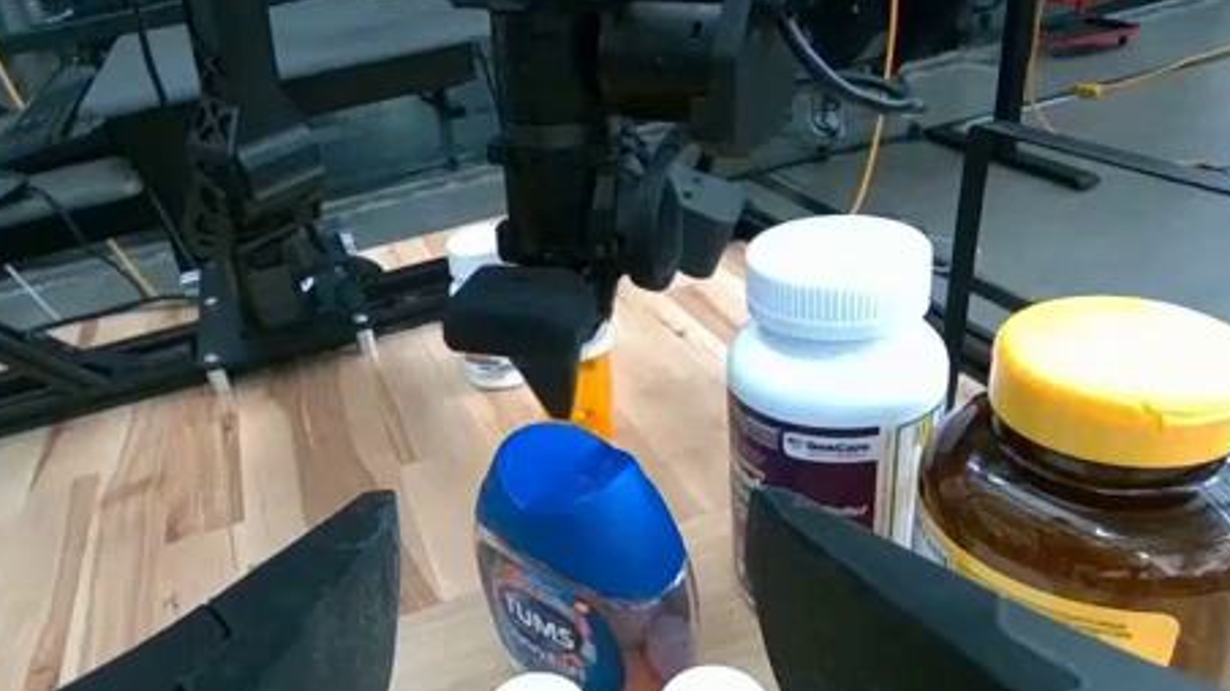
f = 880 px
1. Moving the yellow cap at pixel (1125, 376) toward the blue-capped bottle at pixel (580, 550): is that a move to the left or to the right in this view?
left
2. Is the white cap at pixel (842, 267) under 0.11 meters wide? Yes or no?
yes
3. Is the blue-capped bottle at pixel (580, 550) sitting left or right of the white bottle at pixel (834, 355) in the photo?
left
